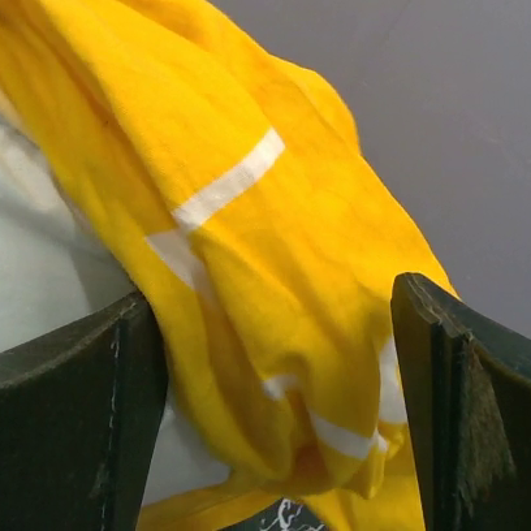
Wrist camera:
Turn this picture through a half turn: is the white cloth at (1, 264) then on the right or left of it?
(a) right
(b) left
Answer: (a) right
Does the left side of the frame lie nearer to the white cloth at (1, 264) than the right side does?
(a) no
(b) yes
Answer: (b) yes
